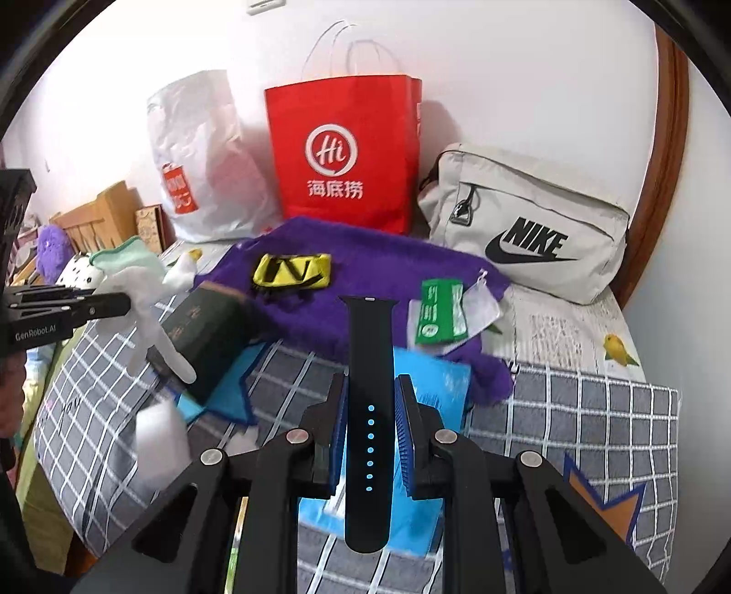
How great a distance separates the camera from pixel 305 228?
44.9cm

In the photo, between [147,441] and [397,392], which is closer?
[397,392]

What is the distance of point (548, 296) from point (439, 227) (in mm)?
199

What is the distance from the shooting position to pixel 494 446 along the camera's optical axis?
0.21m

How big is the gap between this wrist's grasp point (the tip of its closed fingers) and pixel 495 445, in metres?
0.16

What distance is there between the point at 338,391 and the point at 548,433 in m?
0.23

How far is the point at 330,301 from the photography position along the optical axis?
1.152 ft

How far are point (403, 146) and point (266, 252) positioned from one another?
255mm

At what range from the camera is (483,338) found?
312 millimetres

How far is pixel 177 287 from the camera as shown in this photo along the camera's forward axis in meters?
0.21

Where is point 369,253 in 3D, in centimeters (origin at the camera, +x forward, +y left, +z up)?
(42.3, 0.3, 8.8)

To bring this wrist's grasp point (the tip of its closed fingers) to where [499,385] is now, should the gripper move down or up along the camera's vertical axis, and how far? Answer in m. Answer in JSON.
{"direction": "down", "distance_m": 0.037}

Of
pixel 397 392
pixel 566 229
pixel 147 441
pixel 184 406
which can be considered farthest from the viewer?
pixel 566 229

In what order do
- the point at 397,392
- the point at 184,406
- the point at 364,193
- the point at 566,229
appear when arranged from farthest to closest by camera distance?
the point at 364,193
the point at 566,229
the point at 184,406
the point at 397,392

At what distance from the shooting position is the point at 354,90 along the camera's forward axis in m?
0.30

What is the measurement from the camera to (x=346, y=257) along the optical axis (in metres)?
0.42

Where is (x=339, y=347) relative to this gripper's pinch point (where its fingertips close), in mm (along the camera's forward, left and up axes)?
(144, 32, 1)

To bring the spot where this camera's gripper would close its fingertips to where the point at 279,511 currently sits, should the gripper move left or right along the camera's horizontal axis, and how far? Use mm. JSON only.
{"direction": "left", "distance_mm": 22}

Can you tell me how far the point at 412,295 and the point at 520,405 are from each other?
7.49 inches

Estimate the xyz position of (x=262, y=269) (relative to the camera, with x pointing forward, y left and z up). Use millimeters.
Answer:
(355, 146, 55)

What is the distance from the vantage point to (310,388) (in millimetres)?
267

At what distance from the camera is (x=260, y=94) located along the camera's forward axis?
16.57 inches

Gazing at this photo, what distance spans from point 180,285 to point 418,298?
0.27 metres

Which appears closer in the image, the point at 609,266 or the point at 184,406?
the point at 184,406

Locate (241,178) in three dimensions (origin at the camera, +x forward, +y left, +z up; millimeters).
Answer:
(411, 224, 229)

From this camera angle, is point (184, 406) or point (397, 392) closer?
point (397, 392)

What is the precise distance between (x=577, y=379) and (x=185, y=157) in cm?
63.0
